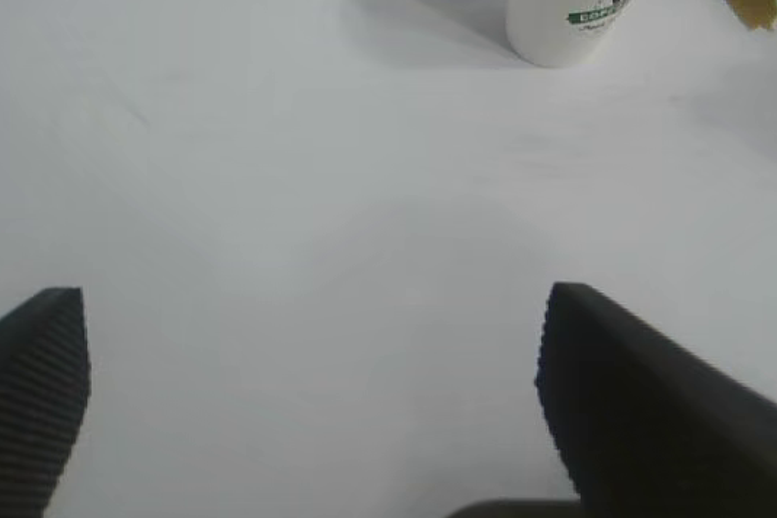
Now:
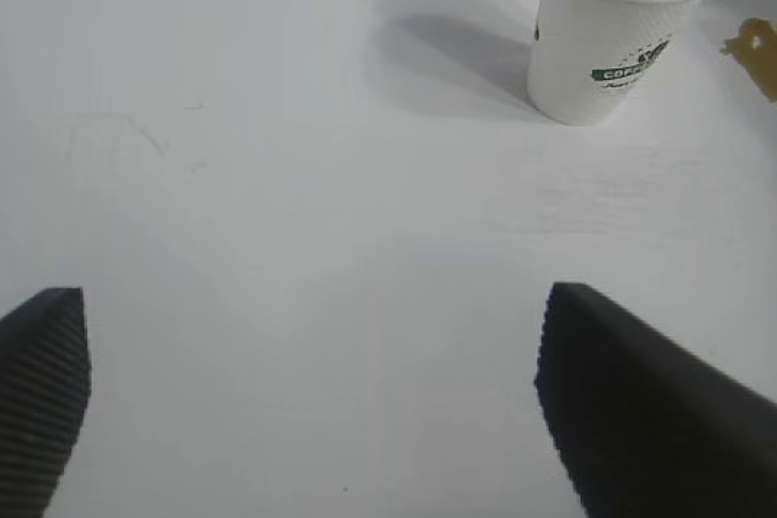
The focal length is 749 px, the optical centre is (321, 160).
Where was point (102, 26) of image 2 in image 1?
[77, 0]
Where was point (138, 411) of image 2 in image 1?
[144, 379]
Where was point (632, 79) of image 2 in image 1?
[608, 20]
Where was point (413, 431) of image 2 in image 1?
[409, 380]
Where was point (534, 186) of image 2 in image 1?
[517, 133]
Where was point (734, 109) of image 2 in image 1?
[713, 40]
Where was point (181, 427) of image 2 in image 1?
[186, 392]
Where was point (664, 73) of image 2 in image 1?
[643, 7]
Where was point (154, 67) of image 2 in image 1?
[133, 38]
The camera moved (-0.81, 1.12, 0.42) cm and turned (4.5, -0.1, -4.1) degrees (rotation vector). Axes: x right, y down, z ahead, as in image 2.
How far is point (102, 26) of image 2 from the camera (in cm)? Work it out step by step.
In image 1: (77, 0)
Lens distortion: small
With the camera's turn undone = (77, 0) rotated by (-4.5, 0.1, 4.1) degrees = (92, 44)
Shift in y = 44 - 26 = 18 px
Pixels from centre = 44 - 160 = -116 px
Depth = (focal length * move down - pixels from centre * move ahead) / shift = (749 * 1.12 - (-116) * 0.42) / 18 = (838.88 - (-48.72)) / 18 = 887.6 / 18 = 49.3 cm
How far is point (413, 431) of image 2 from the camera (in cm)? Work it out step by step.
In image 1: (409, 380)
Lens distortion: small
With the camera's turn undone = (409, 380) rotated by (-4.5, 0.1, 4.1) degrees = (394, 452)
Shift in y = 452 - 431 = 21 px
Pixels from centre = 452 - 160 = 292 px
Depth = (focal length * move down - pixels from centre * move ahead) / shift = (749 * 1.12 - 292 * 0.42) / 21 = (838.88 - 122.64) / 21 = 716.24 / 21 = 34.1 cm
